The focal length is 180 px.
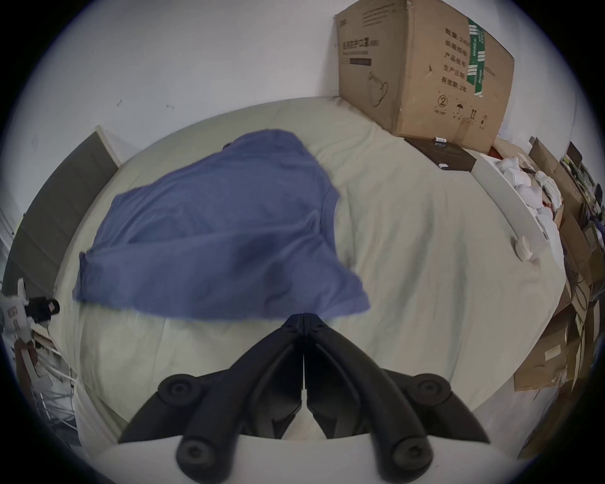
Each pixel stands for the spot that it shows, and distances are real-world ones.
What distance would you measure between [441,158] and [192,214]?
56.8 centimetres

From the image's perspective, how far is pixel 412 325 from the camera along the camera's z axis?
0.505 ft

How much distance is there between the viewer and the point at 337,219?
0.242 m

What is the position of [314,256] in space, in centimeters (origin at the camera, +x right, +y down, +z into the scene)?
(1.4, 1.7, 20.3)

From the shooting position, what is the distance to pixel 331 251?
0.683 feet

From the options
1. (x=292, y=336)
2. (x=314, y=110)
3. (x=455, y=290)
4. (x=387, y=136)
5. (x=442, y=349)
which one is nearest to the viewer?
(x=292, y=336)

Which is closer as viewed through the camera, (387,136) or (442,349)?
(442,349)

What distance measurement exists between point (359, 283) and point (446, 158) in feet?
1.405

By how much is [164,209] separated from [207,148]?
0.835 ft

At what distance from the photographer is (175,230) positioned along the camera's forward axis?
0.851 ft

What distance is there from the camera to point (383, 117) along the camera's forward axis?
43.4 centimetres

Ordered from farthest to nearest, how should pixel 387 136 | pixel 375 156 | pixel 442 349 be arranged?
pixel 387 136
pixel 375 156
pixel 442 349

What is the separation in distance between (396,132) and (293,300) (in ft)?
1.700

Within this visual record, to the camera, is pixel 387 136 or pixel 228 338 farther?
pixel 387 136

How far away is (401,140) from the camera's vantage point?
388 mm

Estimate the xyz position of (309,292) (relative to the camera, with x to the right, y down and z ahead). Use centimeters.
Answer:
(0.7, 5.2, 18.1)

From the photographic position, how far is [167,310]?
0.591ft

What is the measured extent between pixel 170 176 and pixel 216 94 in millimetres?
673

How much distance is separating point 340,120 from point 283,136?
0.258 metres

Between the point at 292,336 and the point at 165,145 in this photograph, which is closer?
the point at 292,336

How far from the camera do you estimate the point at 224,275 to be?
0.202 m

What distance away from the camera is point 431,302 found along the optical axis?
16.4 cm

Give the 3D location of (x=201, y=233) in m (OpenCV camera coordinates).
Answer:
(-0.154, -0.014, 0.246)
